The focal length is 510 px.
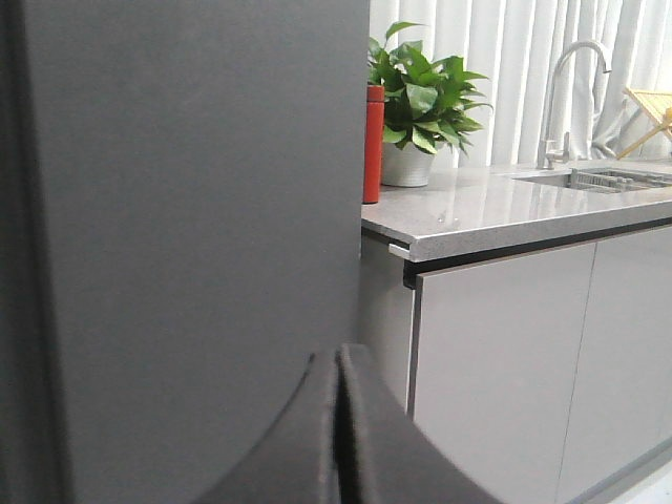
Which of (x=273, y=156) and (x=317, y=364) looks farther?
(x=273, y=156)

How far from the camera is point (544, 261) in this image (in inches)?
43.60

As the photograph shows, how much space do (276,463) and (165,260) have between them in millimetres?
550

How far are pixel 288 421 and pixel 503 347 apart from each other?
1.091 m

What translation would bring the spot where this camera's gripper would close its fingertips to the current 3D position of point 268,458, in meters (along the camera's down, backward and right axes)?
(-0.002, 0.045, -0.011)

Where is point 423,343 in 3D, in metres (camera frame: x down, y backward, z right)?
(0.190, -0.950, 0.154)

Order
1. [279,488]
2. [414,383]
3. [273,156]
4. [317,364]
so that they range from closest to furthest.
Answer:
[279,488] < [317,364] < [273,156] < [414,383]

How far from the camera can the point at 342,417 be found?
3.52 inches

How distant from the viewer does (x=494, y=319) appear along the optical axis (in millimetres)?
1056

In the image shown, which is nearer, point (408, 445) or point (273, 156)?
point (408, 445)

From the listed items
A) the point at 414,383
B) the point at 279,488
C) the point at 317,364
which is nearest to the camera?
the point at 279,488

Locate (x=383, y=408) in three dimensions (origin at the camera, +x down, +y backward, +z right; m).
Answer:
(0.028, -0.086, 0.007)

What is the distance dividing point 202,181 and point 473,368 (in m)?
0.706

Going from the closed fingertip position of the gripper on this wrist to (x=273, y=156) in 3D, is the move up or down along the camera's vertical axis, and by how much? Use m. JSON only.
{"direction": "up", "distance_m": 0.139}

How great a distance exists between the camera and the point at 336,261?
0.755m

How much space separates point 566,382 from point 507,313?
1.095 feet

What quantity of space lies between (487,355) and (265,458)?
106.7cm

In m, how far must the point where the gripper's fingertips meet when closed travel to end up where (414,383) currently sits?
0.872

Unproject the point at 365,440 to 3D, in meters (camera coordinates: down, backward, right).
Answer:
(0.030, -0.077, 0.004)

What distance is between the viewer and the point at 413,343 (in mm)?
930

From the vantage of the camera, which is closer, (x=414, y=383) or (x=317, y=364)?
(x=317, y=364)

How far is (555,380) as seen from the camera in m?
1.234

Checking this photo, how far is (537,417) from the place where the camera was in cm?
121.6

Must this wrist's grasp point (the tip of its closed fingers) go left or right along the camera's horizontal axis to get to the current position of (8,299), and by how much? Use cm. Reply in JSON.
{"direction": "left", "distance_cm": 23.7}

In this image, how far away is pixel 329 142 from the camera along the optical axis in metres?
0.708

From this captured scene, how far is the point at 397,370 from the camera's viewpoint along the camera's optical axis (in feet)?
3.119

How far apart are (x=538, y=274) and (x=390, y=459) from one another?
1.112 metres
